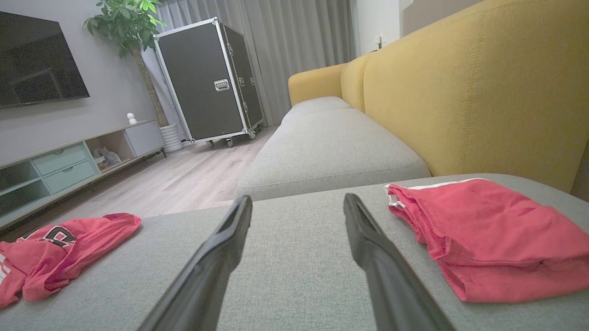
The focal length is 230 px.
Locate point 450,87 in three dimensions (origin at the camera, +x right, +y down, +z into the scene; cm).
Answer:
(35.2, -22.0, 50.4)

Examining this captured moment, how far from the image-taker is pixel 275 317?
0.680 feet

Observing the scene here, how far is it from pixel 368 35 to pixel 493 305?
2737 millimetres

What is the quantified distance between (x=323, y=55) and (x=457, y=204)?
3503 mm

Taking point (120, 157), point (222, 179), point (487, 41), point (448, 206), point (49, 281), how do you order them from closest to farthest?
point (448, 206) < point (49, 281) < point (487, 41) < point (222, 179) < point (120, 157)

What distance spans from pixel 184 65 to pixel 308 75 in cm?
134.0

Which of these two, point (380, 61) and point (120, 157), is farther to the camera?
point (120, 157)

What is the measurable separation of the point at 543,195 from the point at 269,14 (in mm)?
3702

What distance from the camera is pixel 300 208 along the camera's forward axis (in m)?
0.388

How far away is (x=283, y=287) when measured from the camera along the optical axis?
23.6 cm

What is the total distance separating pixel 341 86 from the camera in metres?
2.497

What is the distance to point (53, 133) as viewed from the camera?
1934 mm

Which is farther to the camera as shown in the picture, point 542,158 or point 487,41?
point 542,158

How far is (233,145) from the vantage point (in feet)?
9.092

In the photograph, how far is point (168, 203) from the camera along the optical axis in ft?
4.987

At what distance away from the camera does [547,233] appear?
0.660 feet

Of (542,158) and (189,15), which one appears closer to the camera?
(542,158)

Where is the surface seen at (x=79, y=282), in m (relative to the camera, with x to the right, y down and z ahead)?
(-0.302, 0.140, 0.307)

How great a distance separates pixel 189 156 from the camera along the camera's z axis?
8.885ft

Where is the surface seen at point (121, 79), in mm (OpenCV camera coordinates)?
(-2123, -1289, 2717)

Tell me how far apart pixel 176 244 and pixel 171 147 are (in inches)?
127.27

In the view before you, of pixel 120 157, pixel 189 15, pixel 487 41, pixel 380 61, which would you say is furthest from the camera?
pixel 189 15

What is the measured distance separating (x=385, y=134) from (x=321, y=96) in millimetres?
2007
